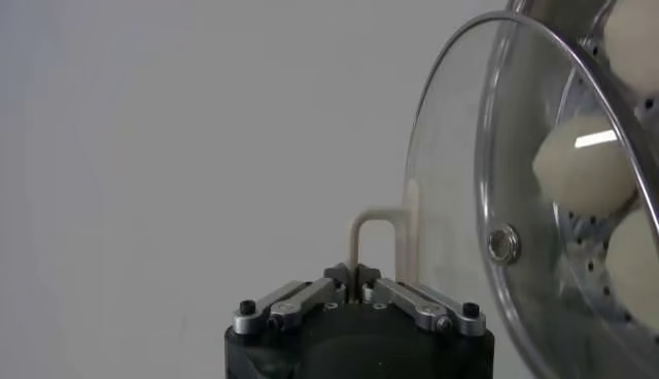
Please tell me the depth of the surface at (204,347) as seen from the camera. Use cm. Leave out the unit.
55.7
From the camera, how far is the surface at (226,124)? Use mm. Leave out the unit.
557
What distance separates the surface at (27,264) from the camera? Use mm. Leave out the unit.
553
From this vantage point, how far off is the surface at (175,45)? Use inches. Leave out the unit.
21.8
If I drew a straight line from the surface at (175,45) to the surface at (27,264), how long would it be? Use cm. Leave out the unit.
43.4
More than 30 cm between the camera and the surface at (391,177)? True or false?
True.
